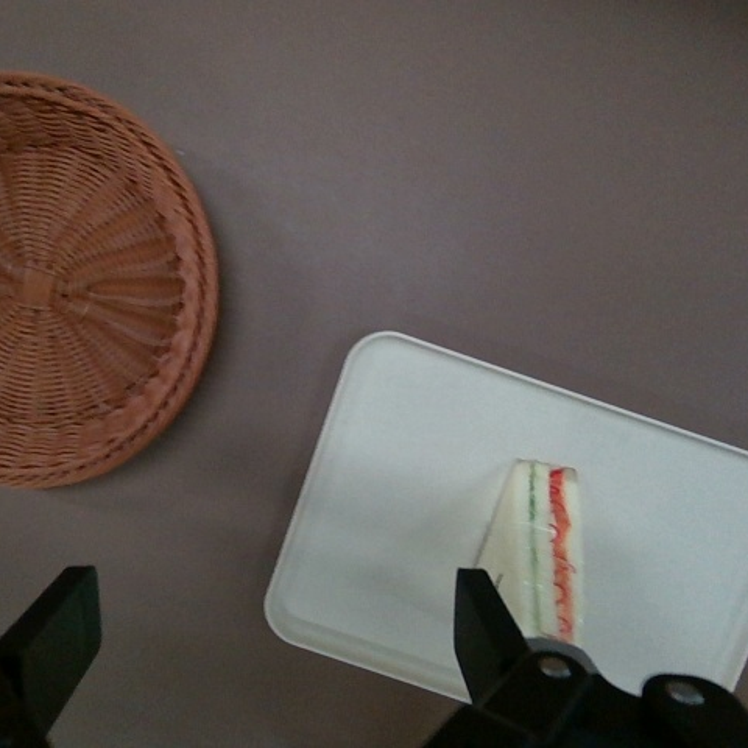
<question>What forward distance along the gripper's axis separates the fingertips from the sandwich near 544,539? Round it. Spell it out.</question>
<answer>ten inches</answer>
<question>If you want to line up with the sandwich near 544,539, is it a left or a right move?</question>
<answer>right</answer>
<question>pointing at the basket near 19,279: required horizontal and vertical move
Round it. Spell it out.</question>
<answer>nine inches to the left; three inches up</answer>
<question>I need the approach-axis distance from the fingertips to the tray near 401,469. Round it. Spell it out.</question>
<answer>twelve inches</answer>
